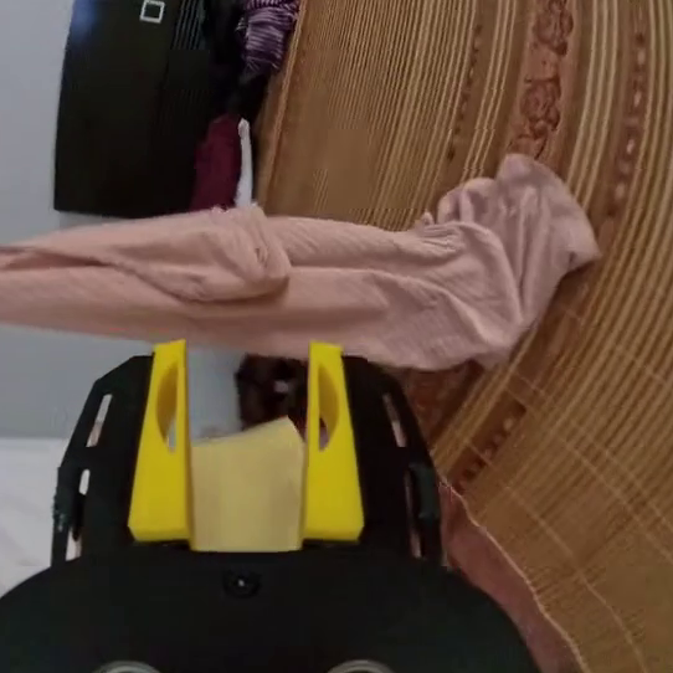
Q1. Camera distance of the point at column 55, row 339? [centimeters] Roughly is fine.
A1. approx. 100 cm

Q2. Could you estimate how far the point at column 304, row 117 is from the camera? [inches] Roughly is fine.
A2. approx. 20 in

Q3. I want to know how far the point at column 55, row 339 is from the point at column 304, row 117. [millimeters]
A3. approx. 1165 mm

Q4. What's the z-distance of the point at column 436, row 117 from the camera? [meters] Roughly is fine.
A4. approx. 0.32 m

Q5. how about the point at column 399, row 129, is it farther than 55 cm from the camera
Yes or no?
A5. no

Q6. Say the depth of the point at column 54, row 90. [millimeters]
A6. approx. 574 mm

